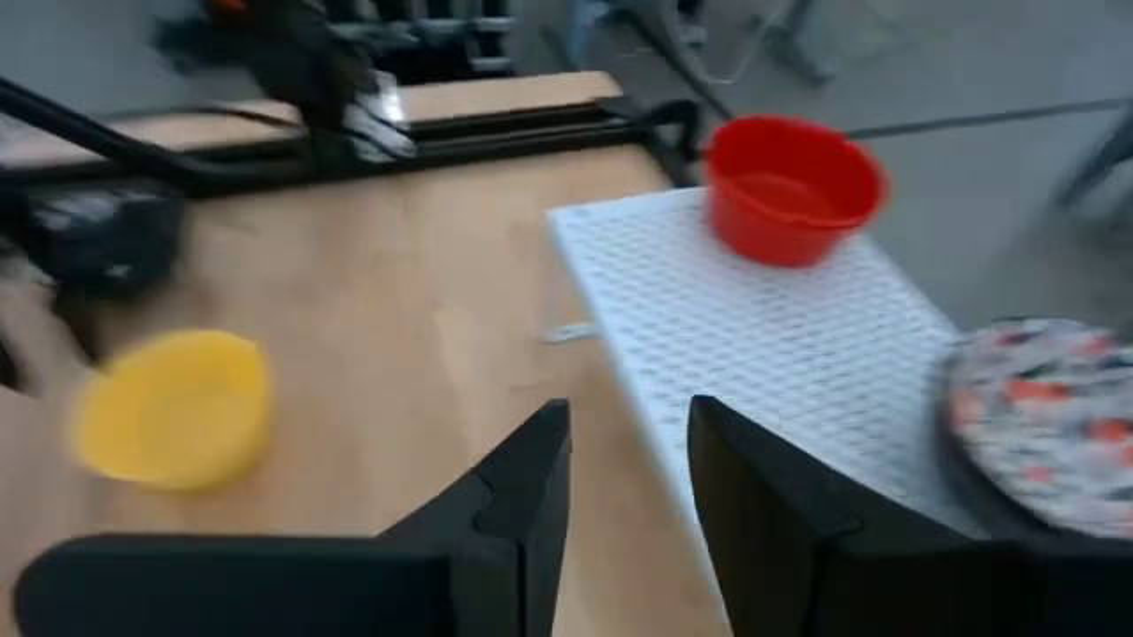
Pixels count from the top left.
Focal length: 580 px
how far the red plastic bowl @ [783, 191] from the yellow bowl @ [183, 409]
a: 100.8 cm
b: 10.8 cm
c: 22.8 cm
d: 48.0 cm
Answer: d
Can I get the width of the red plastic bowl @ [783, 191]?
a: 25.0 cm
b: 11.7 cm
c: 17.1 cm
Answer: b
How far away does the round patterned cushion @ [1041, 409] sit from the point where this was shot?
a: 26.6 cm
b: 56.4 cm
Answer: a
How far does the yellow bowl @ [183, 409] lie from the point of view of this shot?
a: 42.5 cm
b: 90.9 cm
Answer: a
